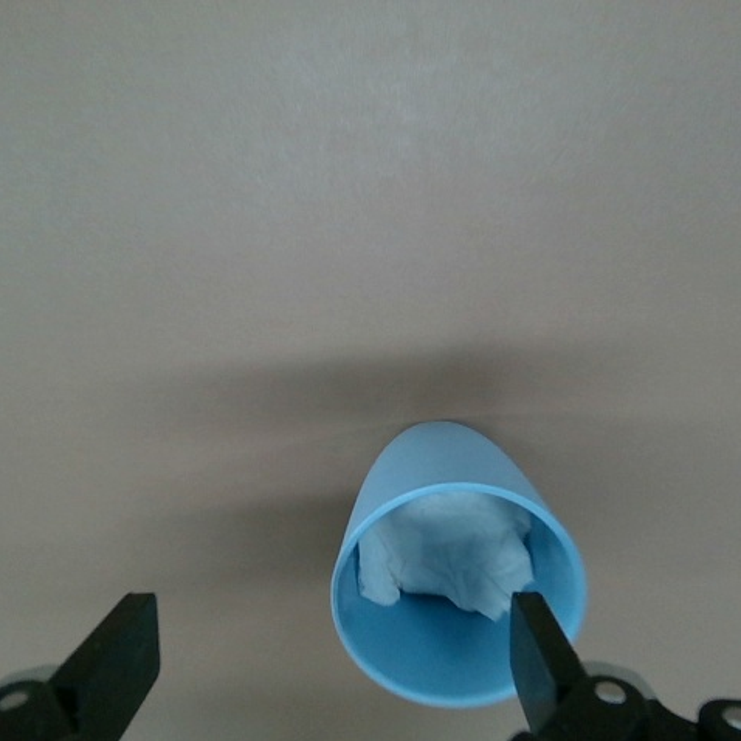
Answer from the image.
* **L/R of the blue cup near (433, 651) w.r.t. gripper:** right
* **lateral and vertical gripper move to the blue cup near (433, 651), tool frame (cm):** right: 3, then down: 4
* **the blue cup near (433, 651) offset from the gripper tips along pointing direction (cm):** 5
